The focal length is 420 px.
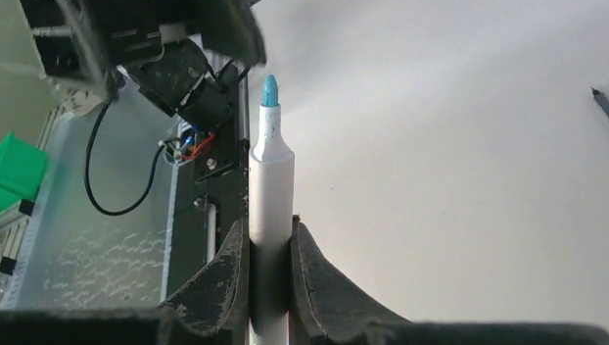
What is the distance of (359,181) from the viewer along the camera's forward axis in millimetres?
433

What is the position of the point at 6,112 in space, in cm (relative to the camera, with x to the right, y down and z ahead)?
(-159.8, -32.4, 215.1)

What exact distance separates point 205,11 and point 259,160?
137 millimetres

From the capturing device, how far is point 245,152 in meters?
0.545

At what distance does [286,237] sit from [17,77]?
2690mm

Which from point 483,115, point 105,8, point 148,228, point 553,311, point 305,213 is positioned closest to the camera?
point 105,8

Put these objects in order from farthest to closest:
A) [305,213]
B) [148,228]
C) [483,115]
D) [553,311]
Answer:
[148,228], [305,213], [483,115], [553,311]

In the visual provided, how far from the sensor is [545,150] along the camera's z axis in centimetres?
35.7

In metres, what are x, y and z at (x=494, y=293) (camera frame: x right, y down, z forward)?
(0.142, 0.091, 0.321)

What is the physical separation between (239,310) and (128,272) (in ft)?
1.711

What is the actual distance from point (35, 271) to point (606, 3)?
32.28 inches

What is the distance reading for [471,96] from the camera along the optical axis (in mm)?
419

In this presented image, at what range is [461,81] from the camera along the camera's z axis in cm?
43.3

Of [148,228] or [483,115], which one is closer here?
[483,115]

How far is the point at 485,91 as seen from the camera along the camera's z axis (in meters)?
0.414

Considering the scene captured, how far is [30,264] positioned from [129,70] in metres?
0.436

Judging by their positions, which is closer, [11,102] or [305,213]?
[305,213]

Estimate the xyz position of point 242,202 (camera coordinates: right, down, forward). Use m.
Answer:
(-0.075, 0.036, 0.502)

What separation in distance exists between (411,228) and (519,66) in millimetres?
186

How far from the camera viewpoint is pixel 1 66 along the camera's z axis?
7.104 ft

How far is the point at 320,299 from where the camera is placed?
0.271 ft

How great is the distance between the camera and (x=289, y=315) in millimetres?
122

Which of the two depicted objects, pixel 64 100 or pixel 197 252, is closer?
pixel 197 252
